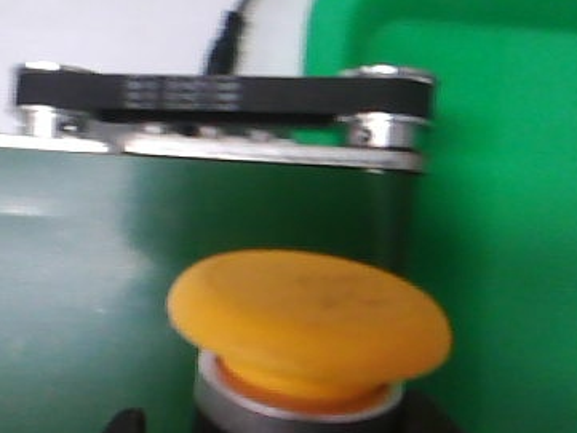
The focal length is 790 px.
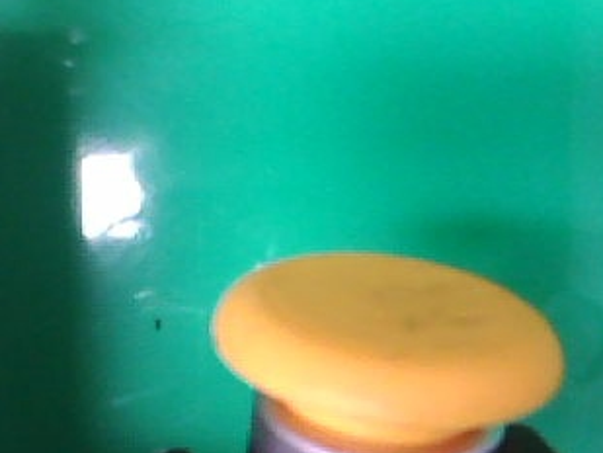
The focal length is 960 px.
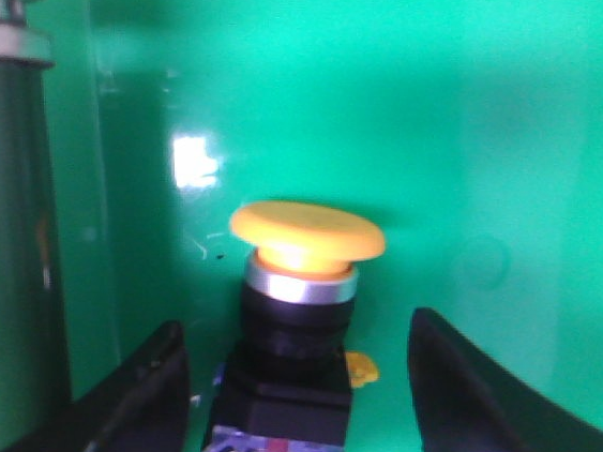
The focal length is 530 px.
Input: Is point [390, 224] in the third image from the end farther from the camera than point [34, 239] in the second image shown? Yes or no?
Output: Yes
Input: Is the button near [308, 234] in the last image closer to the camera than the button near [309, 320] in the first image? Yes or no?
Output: No
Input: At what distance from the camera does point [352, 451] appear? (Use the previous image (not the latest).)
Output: Approximately 3.6 inches
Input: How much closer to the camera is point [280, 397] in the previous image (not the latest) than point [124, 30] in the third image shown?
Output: 1.7 inches
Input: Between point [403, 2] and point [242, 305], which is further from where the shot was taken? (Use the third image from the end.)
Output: Point [403, 2]
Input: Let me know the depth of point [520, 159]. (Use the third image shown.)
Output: Approximately 6.0 inches
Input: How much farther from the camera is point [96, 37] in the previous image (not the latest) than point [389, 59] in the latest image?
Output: 0.9 inches
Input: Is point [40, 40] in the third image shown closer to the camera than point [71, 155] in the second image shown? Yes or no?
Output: Yes
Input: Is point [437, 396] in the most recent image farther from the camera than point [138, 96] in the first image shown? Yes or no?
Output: No
